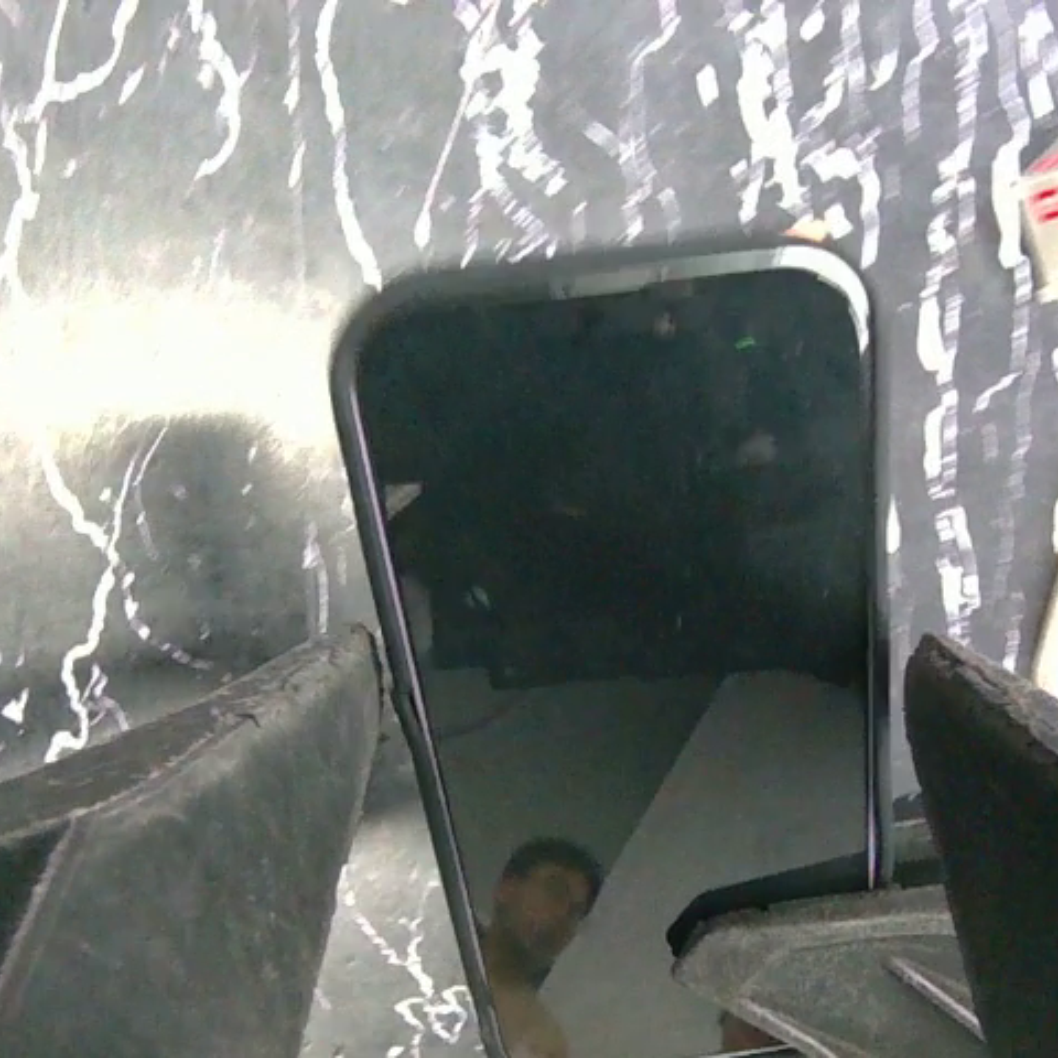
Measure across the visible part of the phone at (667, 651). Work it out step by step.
Real span ~ 7.3 cm
Edges: (392, 677), (886, 632)
Apparent span = sqrt((886 - 392)**2 + (677 - 632)**2) = 496 px
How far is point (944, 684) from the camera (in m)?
0.131
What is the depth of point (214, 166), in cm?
21.7
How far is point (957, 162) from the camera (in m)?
0.384
